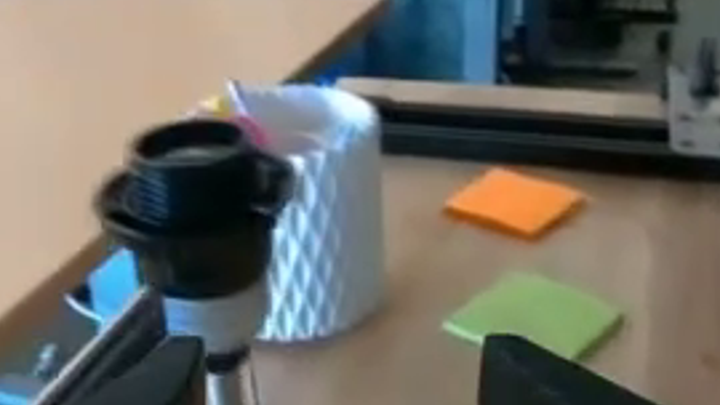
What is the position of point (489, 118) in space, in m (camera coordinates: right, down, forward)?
(0.109, -0.072, 0.757)

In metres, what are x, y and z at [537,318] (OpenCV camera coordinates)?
(0.102, 0.068, 0.517)

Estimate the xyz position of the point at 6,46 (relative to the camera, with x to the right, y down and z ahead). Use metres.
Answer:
(-0.488, -0.215, 1.154)

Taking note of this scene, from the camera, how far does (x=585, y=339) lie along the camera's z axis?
49.9cm

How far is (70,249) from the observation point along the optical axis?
64.0 centimetres

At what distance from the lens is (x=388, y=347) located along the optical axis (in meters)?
0.506

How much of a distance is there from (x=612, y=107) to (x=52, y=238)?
0.488m

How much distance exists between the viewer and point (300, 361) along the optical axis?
1.632 ft

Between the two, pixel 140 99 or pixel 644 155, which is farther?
pixel 140 99

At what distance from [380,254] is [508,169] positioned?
21.3cm

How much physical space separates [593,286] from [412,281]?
113 mm

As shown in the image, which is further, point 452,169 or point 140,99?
point 140,99

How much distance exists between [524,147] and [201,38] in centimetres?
58.4

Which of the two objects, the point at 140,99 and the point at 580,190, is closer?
the point at 580,190

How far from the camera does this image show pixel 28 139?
84.2 centimetres

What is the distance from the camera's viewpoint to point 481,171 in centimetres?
71.0

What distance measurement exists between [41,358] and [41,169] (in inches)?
10.59

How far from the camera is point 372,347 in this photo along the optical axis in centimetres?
50.6

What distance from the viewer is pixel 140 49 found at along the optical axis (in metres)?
1.108

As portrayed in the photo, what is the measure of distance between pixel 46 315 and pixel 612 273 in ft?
1.266

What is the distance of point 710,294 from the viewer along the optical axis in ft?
1.781
